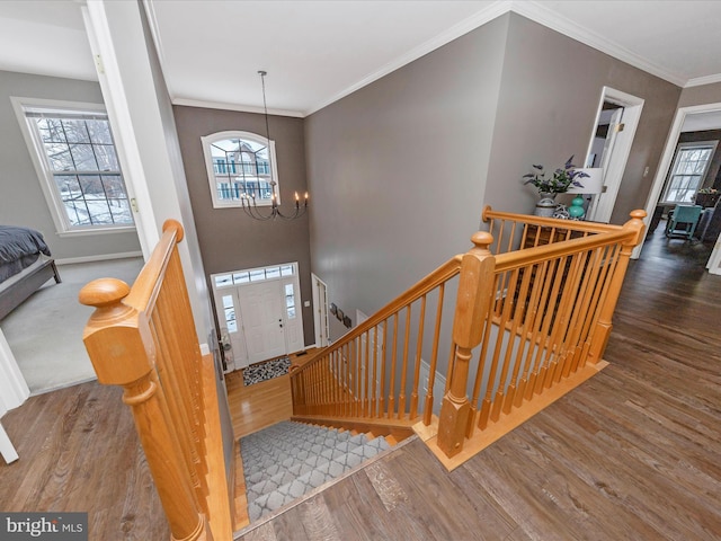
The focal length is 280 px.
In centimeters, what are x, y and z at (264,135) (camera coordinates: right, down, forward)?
(-172, -241, 499)

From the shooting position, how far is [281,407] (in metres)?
4.82

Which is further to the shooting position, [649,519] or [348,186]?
[348,186]

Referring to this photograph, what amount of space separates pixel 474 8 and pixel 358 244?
2.71 meters

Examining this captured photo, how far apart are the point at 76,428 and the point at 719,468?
10.6ft

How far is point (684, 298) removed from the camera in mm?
2906

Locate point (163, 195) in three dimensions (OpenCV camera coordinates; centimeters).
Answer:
(-122, -46, 173)

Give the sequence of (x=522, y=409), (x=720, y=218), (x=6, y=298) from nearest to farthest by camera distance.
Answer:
1. (x=522, y=409)
2. (x=6, y=298)
3. (x=720, y=218)

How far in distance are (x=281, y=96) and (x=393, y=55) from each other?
2.10 m

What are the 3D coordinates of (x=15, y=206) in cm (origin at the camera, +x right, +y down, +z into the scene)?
(-498, -92, 403)

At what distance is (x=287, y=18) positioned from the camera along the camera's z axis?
2.10 m

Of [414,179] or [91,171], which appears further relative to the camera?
[91,171]

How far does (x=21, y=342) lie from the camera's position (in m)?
2.29

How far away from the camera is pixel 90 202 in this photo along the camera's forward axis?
4.66 metres

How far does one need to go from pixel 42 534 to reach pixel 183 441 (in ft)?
3.07

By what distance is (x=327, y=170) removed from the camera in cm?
465

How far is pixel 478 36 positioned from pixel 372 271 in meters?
2.60

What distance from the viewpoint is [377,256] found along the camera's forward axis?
12.0ft

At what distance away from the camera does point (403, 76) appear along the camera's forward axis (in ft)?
8.95

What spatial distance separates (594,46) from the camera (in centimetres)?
239

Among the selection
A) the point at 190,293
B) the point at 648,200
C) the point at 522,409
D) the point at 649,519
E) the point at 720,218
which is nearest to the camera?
the point at 649,519

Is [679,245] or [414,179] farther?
[679,245]

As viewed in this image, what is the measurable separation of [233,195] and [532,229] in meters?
4.82
